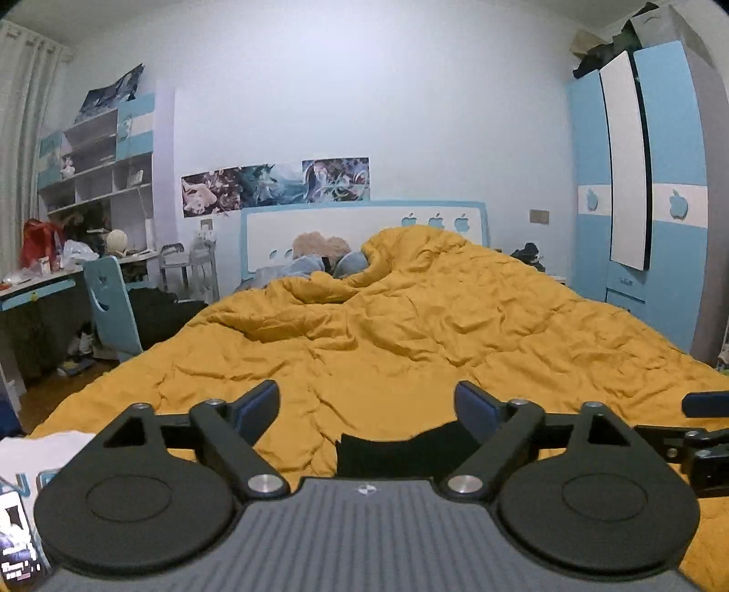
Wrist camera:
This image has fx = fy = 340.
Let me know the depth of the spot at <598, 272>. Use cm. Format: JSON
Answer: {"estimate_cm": 200.8}
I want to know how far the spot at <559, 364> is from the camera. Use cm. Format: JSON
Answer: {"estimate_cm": 66.9}
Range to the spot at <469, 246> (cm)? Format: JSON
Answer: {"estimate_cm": 138.2}
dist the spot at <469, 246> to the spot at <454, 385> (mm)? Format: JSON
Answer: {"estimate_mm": 847}
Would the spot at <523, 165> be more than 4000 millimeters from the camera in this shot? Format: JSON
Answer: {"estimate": false}
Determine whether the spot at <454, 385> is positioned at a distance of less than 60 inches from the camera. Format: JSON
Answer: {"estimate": true}
